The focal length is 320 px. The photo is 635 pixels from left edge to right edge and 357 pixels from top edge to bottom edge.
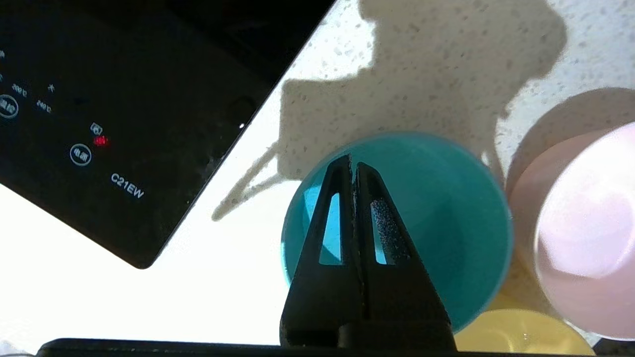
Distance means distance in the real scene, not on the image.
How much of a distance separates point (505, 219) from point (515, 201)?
54 millimetres

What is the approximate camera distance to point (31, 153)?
0.660 feet

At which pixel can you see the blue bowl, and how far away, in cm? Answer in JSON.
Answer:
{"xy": [446, 223], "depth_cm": 19.7}

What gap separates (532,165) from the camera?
214 millimetres

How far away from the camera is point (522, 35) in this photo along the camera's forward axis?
204mm

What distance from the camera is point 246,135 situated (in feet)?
0.68

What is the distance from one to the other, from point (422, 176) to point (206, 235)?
14.5 centimetres

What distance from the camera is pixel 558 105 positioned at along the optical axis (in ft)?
0.70

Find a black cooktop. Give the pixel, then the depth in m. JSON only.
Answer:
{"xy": [99, 99], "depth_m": 0.198}

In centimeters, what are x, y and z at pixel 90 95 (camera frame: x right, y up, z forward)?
(-14.0, 5.5, 19.7)

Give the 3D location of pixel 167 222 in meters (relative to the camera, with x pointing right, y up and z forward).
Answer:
(-0.099, -0.025, 0.214)

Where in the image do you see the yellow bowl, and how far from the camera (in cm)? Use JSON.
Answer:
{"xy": [520, 337], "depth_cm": 24.1}

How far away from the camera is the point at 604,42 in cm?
20.7

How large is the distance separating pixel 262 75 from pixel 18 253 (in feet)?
0.65

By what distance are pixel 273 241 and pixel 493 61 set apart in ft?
0.61

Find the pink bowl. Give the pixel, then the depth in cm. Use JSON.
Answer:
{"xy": [585, 233], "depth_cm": 22.6}

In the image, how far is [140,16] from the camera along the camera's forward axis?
191 mm

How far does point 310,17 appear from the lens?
0.644 ft
